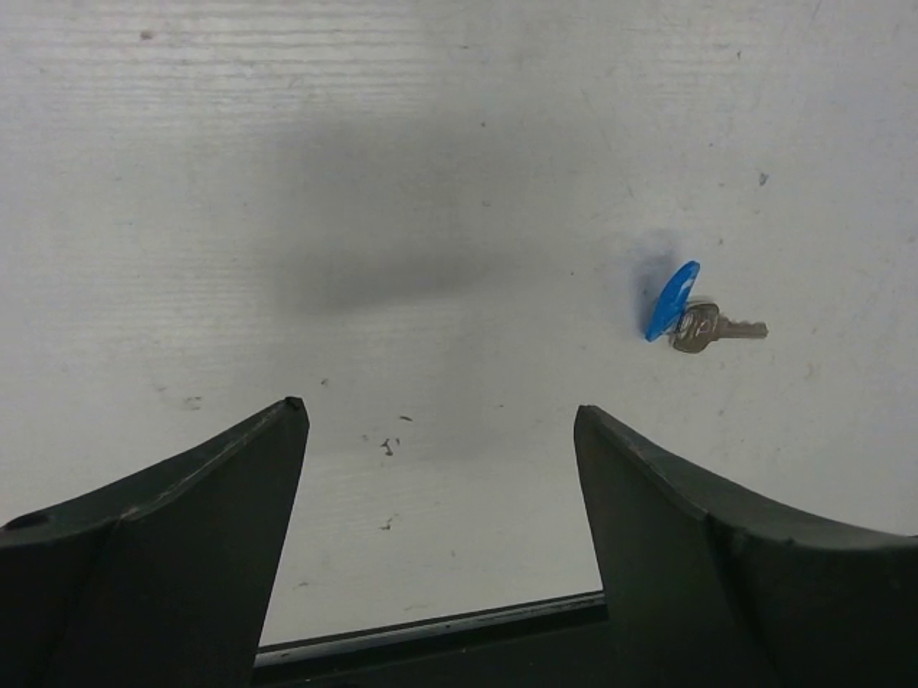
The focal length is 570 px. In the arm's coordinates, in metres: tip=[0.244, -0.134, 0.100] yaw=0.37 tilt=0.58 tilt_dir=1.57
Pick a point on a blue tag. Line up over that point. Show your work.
Blue tag: pixel (670, 304)
Spot straight below the gripper: (397, 317)
Offset right in the image ~ 0.113 m
Offset up in the image ~ 0.004 m
Image right, in the arm's axes = (cos(yaw), sin(yaw)) = (cos(0.37), sin(0.37)) = (0.932, 0.362)
Image up, in the arm's axes = (-sin(yaw), cos(yaw)) = (-0.362, 0.932)
Move = offset right * image right + offset up * image up = 0.113 * (0.932, 0.362) + 0.004 * (-0.362, 0.932) = (0.104, 0.045) m
Target = tip + move = (0.244, -0.134) + (0.104, 0.045) = (0.348, -0.089) m
Length of the move = sqrt(0.104**2 + 0.045**2) = 0.113 m
Lined up before moving (within 0.02 m)? 0.113 >= 0.02, so no
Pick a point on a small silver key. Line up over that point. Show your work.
Small silver key: pixel (703, 326)
Spot straight below the gripper: (397, 317)
Offset right in the image ~ 0.141 m
Offset up in the image ~ -0.011 m
Image right, in the arm's axes = (cos(yaw), sin(yaw)) = (cos(0.37), sin(0.37)) = (0.932, 0.362)
Image up, in the arm's axes = (-sin(yaw), cos(yaw)) = (-0.362, 0.932)
Move = offset right * image right + offset up * image up = 0.141 * (0.932, 0.362) + (-0.011) * (-0.362, 0.932) = (0.135, 0.041) m
Target = tip + move = (0.244, -0.134) + (0.135, 0.041) = (0.379, -0.093) m
Length of the move = sqrt(0.135**2 + 0.041**2) = 0.141 m
Lined up before moving (within 0.02 m)? 0.141 >= 0.02, so no
